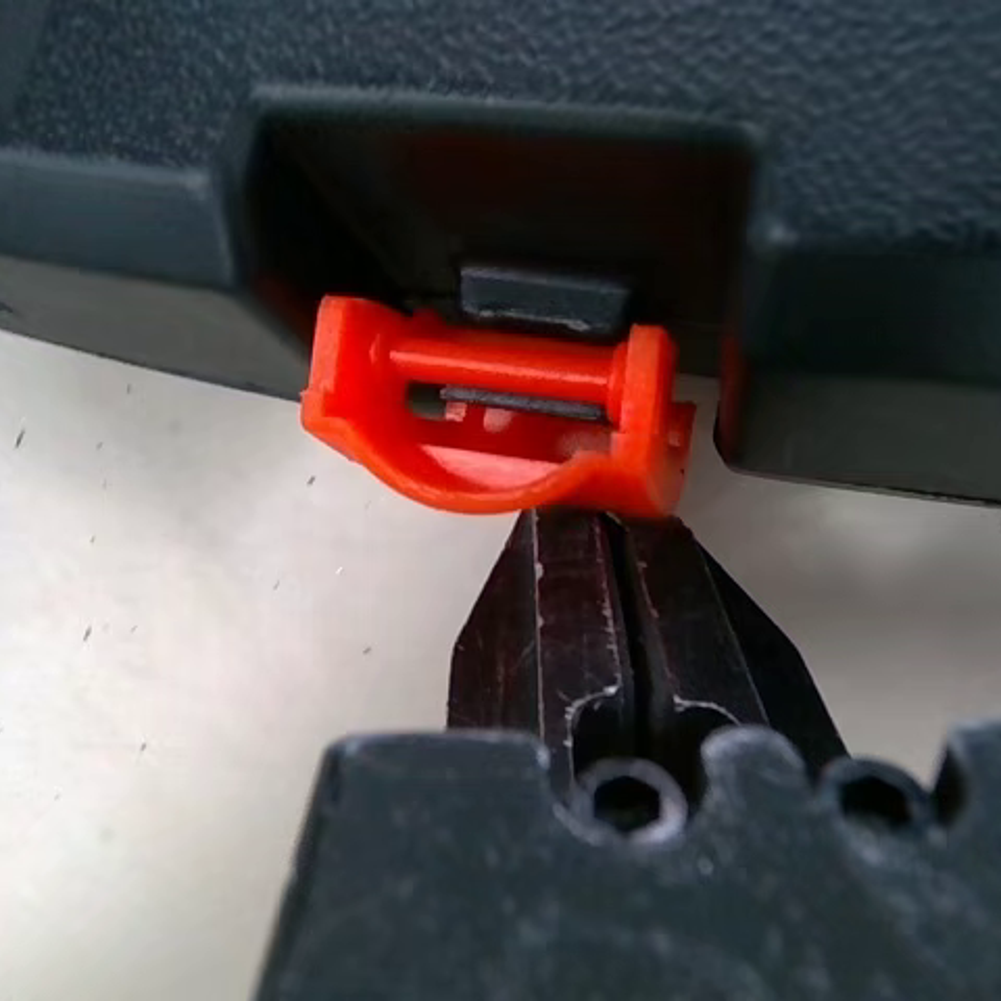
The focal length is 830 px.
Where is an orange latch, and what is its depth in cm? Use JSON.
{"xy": [543, 422], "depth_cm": 7.5}
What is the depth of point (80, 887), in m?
0.111
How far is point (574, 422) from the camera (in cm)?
7.5
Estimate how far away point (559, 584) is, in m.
0.074
